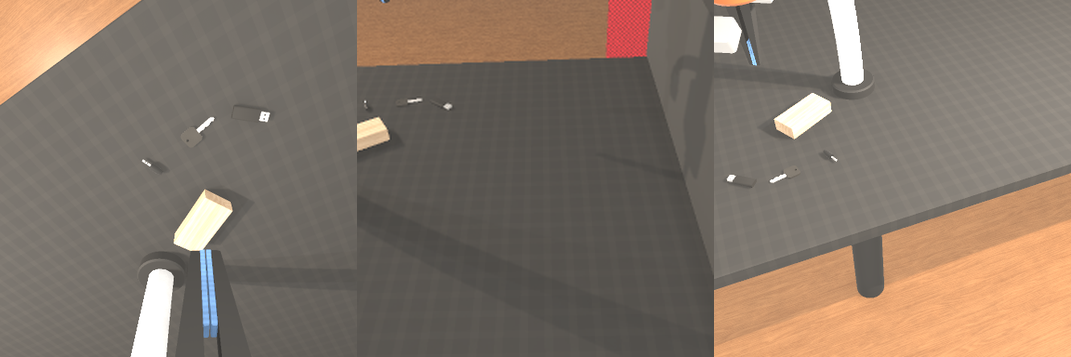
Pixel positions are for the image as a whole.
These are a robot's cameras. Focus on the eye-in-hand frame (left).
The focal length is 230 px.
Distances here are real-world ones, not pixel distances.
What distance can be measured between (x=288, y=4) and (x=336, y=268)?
1.443 ft

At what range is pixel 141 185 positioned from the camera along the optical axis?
14.18 inches

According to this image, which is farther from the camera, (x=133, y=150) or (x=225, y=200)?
(x=225, y=200)

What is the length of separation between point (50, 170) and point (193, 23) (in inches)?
11.38

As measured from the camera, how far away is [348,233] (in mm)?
372

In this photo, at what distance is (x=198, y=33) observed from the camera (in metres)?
0.26

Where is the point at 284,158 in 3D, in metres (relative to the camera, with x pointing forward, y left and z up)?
(0.320, -0.156, 0.029)

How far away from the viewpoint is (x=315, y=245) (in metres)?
0.39

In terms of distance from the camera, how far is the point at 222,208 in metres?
0.34

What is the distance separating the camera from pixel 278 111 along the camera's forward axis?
28.9 cm

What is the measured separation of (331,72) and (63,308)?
0.65m

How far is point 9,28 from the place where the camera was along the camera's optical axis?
976 mm

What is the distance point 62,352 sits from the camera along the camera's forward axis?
1.977ft

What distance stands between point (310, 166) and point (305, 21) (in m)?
0.19

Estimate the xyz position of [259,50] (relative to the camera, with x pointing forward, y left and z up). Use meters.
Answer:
(0.258, -0.098, 0.154)
